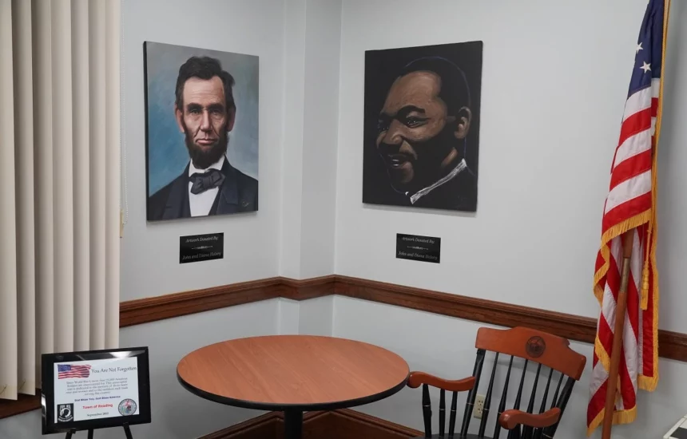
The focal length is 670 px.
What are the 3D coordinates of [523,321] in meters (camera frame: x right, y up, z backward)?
(0.83, -0.47, -3.08)

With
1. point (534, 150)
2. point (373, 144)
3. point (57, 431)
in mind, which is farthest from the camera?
point (373, 144)

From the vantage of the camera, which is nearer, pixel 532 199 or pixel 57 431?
pixel 57 431

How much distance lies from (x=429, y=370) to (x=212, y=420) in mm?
1138

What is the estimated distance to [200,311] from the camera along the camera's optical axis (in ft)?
10.8

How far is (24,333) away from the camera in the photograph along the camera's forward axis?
2.37 metres

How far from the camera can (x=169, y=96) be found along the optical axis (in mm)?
3045

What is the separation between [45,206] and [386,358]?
1.48 metres

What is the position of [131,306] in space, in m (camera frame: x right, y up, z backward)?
(-0.93, -0.39, -2.95)

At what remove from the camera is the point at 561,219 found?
2.96 m

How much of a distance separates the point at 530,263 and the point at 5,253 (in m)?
2.15

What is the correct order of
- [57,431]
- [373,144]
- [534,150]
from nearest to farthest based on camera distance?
[57,431], [534,150], [373,144]

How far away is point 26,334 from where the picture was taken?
2367 millimetres

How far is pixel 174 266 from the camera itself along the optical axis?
3.17m

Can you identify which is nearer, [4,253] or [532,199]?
[4,253]

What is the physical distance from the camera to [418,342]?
3.47 m

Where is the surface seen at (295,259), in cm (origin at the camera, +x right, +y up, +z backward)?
(-26, -22, -362)

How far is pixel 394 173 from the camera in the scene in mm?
3490

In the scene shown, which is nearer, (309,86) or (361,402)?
(361,402)

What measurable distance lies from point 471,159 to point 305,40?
1.08m

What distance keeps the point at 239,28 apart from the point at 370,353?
1728 mm

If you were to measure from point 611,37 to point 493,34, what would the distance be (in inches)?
21.9

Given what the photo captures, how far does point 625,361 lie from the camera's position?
2.61 metres
